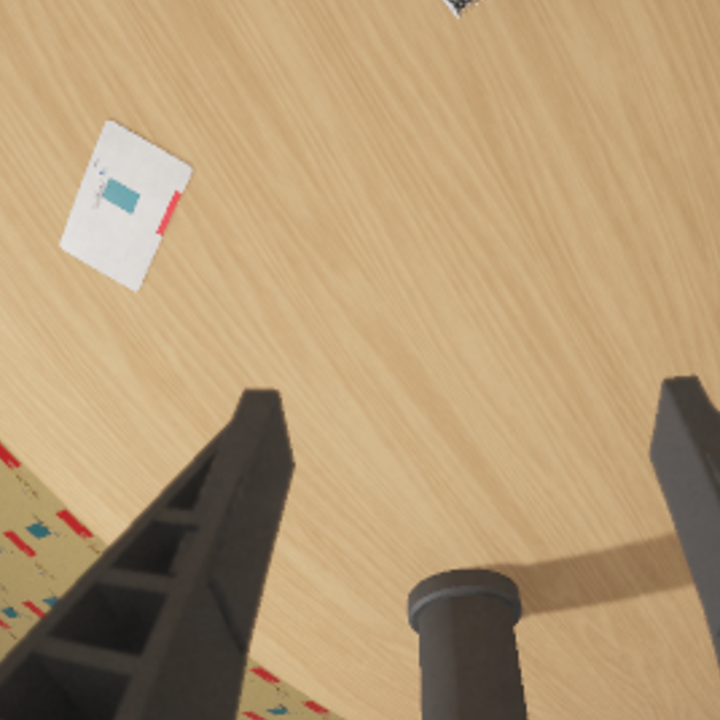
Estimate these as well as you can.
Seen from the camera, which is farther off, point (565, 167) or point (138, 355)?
point (138, 355)
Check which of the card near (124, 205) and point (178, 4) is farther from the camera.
card near (124, 205)
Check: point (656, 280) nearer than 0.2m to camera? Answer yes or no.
No.
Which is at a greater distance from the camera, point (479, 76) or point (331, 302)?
point (331, 302)
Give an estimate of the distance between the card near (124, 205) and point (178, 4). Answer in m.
0.111
